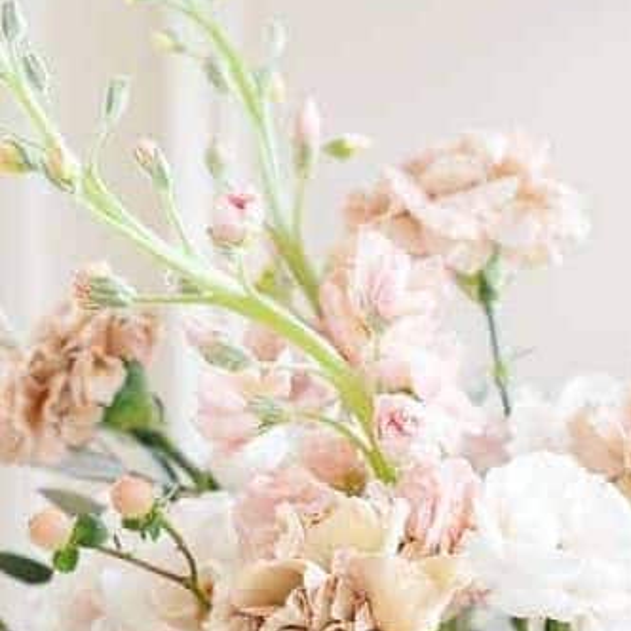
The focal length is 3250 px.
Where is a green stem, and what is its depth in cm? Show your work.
Position in the image: (497, 348)
Edge pixels: (481, 282), (508, 415)
Size in the image = √((508 - 481)² + (415 - 282)²) = 136 px
True size ≈ 4.1 cm
Depth = focal length · true size / size in the image = 3250 · 4.1 / 136 = 98.0 cm
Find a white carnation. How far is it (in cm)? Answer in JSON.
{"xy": [555, 540], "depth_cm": 87.9}
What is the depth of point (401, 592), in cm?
83.3
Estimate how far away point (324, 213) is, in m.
1.276
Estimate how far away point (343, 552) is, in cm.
83.7
